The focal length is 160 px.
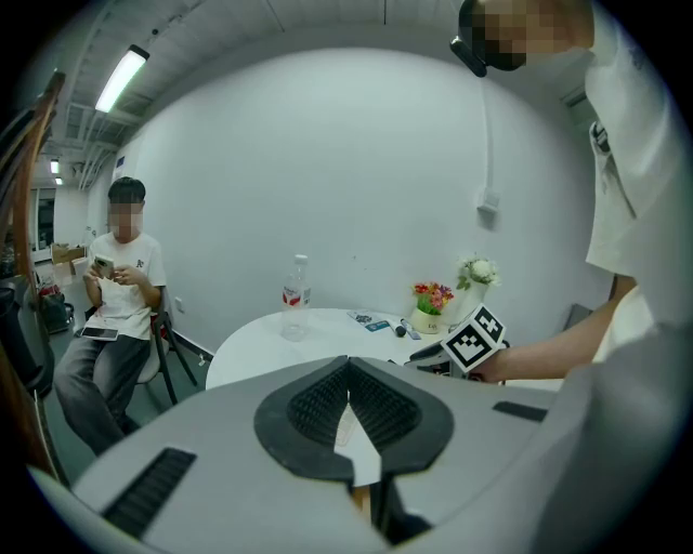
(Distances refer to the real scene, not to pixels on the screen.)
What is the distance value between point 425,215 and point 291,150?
0.656 meters

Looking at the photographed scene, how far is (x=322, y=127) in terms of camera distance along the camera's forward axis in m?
0.580

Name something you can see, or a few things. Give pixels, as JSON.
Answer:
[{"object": "water bottle", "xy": [292, 299]}]

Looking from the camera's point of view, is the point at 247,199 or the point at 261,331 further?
the point at 247,199

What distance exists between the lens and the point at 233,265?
770mm

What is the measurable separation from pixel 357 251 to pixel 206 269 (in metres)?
0.902

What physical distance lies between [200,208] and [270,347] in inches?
37.88

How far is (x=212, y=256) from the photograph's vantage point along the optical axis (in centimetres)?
78.4

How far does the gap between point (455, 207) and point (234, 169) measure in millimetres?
1082

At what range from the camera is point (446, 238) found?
61.0 cm

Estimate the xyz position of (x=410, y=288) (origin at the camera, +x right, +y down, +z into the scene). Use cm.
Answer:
(27.8, 5.3, 66.7)

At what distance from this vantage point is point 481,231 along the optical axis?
22.88 inches

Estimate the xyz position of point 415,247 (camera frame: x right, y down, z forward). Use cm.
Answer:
(28.6, -11.9, 63.6)

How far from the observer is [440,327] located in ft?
1.958

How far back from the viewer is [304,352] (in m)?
0.386

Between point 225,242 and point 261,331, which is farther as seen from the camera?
point 225,242

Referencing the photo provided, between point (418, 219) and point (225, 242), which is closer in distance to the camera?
point (418, 219)

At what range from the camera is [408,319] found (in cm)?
64.6
